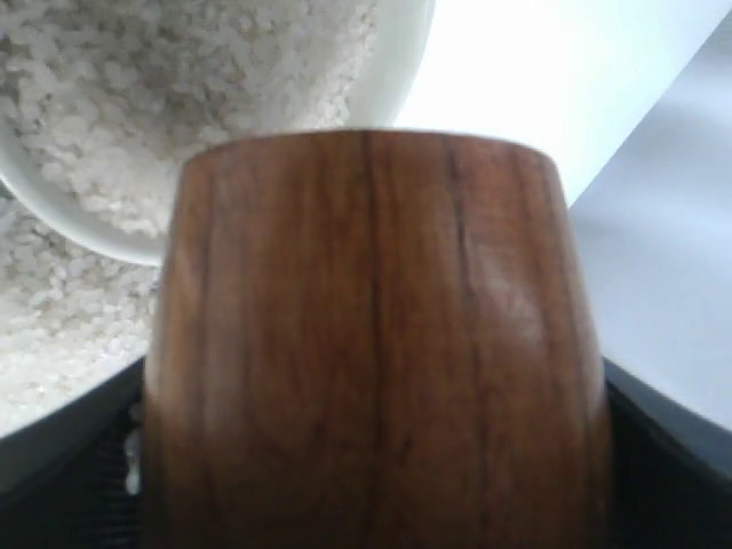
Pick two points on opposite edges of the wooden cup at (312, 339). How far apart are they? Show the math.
Actual size ~ 6.5 cm
Opposite edges: (153, 339), (595, 339)
Size in the image = 595 - 153 = 442 px
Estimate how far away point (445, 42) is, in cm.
26.2
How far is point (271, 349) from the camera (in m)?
0.070
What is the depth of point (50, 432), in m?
0.078
